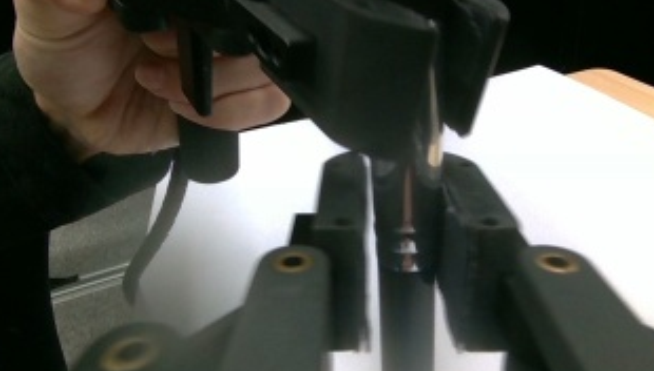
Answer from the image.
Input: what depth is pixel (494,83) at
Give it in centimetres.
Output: Estimated at 56 centimetres.
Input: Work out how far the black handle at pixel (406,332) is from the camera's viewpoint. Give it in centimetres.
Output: Close to 10 centimetres.
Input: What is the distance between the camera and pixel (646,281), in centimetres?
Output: 28 centimetres.
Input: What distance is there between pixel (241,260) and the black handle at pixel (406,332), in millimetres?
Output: About 277 millimetres.
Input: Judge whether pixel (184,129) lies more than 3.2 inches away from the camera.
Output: Yes.
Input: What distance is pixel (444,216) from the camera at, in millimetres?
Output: About 85 millimetres from the camera.
